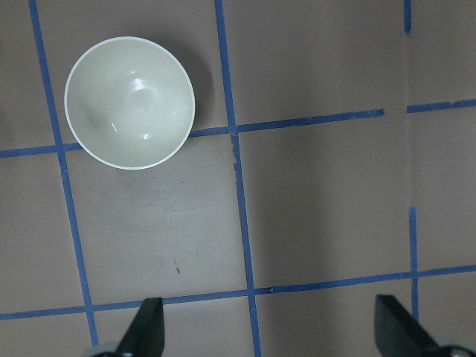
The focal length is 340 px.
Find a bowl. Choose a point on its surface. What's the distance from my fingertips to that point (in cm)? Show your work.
Where the fingertips would meet: pixel (266, 303), depth ≈ 16.0 cm
Bowl: pixel (129, 100), depth ≈ 46.5 cm
Ahead = object depth − fingertip depth = 46.5 − 16.0 = 30.5 cm
Right of the fingertips ≈ -16.2 cm
Down from the fingertips ≈ -16.4 cm
Total distance = √(ahead² + right² + down²) = √(30.5² + (-16.2)² + (-16.4)²) = 38.2 cm
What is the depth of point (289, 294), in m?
0.507
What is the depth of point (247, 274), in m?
0.502
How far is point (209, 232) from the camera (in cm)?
49.3
